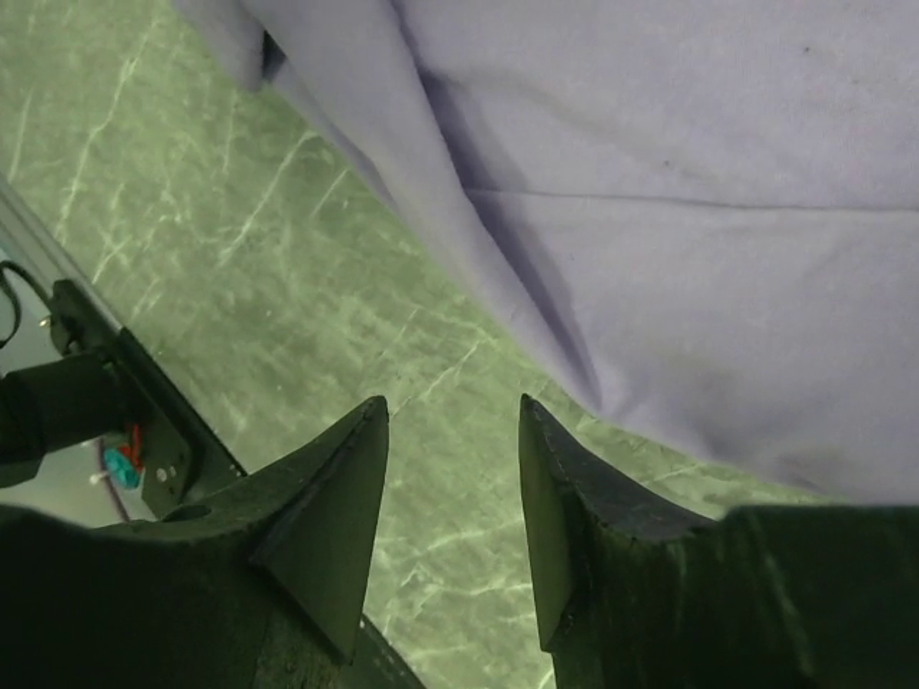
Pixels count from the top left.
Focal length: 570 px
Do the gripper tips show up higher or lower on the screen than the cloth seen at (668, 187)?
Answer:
Lower
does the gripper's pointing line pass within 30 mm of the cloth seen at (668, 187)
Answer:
No
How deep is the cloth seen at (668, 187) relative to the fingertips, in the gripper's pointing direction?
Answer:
7.3 cm
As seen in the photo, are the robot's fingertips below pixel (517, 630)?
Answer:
No
